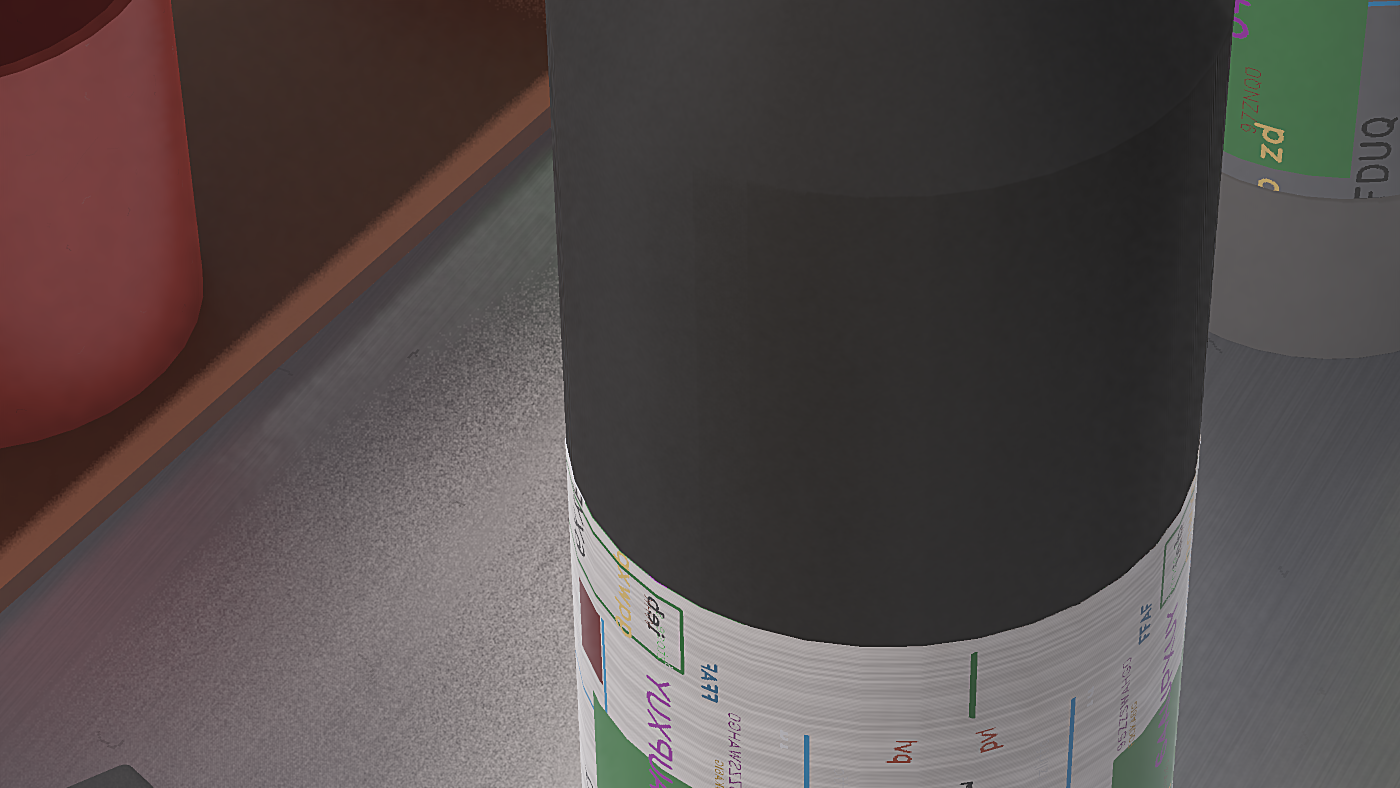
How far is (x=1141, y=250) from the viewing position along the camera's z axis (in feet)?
1.86

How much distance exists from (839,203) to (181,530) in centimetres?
31.7

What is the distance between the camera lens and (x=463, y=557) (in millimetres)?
831

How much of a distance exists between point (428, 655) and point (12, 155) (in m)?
0.12

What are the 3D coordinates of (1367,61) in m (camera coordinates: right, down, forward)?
(0.121, -0.060, 0.820)

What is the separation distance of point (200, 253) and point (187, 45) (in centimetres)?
7.3

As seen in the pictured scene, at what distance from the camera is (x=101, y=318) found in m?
0.84

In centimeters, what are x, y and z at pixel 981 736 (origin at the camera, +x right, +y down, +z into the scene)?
(3.8, 4.6, 60.9)

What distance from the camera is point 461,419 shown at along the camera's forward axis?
859 millimetres

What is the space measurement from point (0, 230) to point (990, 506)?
0.29 metres

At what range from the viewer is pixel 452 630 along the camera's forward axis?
32.18 inches

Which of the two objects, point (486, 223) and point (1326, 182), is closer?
point (1326, 182)

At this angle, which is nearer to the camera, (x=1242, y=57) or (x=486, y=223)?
(x=1242, y=57)

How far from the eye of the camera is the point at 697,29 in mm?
547

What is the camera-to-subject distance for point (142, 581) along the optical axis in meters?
0.83

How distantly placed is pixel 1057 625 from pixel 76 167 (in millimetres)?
276

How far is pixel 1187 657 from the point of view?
81.0 centimetres

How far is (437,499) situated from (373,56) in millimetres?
129

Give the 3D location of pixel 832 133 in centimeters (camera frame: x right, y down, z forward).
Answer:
(1.6, -3.1, 54.2)

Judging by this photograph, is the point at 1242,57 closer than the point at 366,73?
Yes

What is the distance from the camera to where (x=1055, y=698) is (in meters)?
0.61
